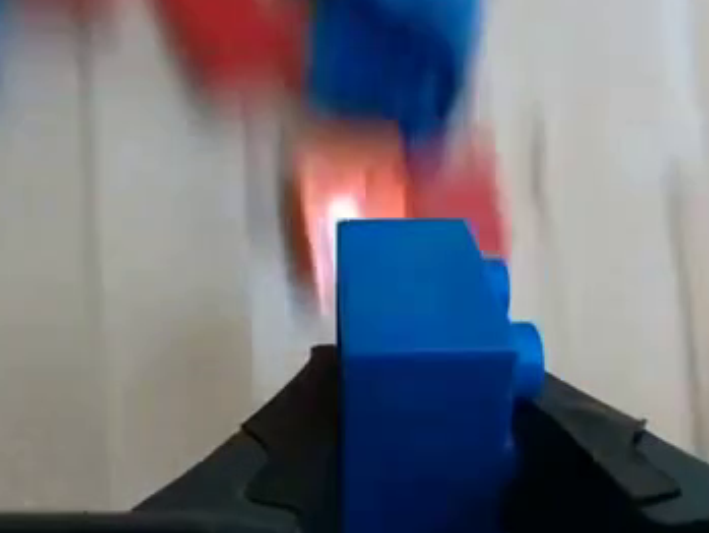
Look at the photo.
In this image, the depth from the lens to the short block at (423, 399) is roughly 7.6 cm.
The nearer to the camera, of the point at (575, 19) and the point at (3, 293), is the point at (3, 293).
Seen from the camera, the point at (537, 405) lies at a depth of 8.1 cm.
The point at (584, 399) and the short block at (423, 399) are 2.2 cm apart.
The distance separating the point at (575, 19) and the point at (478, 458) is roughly 21.1 cm.
